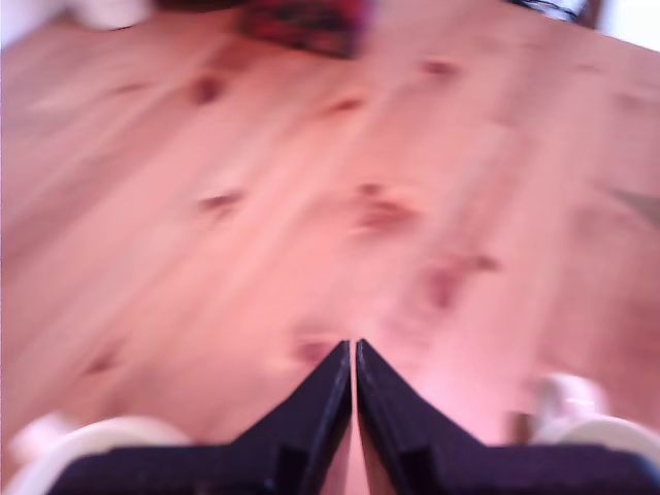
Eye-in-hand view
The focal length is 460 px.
<question>Could you estimate how far point (200, 238) is from the camera?</question>
<answer>35.8 centimetres</answer>
<question>Looking at this photo, what's the depth of point (102, 250)?</question>
<answer>35.1 centimetres</answer>
<question>For this image, is the camera closer to point (590, 439) or not, when compared with point (593, 124)? (yes/no)</question>
<answer>yes</answer>
<question>what depth is point (488, 430) at</question>
<answer>28.6 centimetres</answer>
